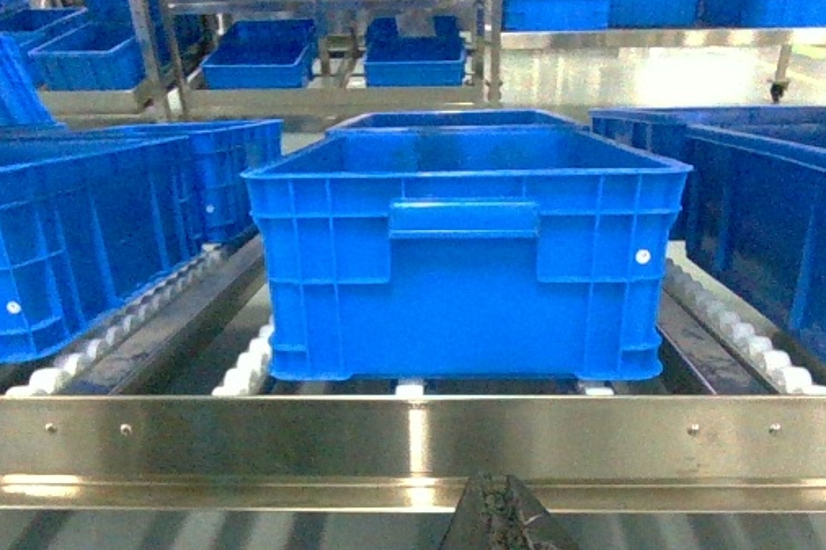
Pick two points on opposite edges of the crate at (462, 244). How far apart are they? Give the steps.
True span: about 29.1 cm
Edges: (265, 244), (666, 244)
Apparent span = 666 - 265 = 401 px
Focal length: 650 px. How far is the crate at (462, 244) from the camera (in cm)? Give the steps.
Depth = focal length * true span / apparent span = 650 * 29.1 / 401 = 47.2 cm
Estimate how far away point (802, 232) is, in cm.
57.4
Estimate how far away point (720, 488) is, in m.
0.474
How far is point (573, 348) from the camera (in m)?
0.500
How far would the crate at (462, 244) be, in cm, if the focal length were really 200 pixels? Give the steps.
Depth = focal length * true span / apparent span = 200 * 29.1 / 401 = 14.5 cm
